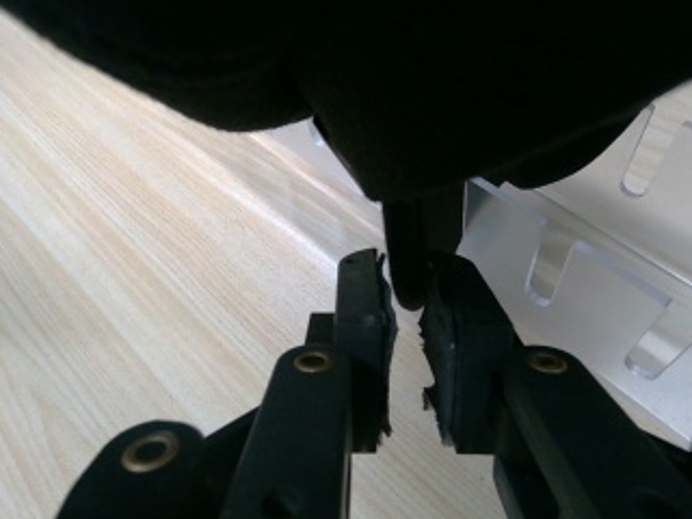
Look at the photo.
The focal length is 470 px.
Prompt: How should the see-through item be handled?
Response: Hold it gently by its edges, since clear plastic can scratch or crack.

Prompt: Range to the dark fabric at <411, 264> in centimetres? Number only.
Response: 9.3

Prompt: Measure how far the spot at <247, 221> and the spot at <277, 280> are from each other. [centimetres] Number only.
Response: 3.8

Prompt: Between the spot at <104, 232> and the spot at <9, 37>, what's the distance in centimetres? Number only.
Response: 20.5

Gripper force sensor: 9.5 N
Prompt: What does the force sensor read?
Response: The gripper force sensor reads 9.5 N.

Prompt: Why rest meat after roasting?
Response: Resting lets the juices settle so the meat stays moist when it is cut.

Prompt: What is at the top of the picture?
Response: Dark, soft-looking fabric

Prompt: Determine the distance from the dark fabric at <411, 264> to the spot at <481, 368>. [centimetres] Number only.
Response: 2.5

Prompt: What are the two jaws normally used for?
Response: They close together to grip and hold objects.

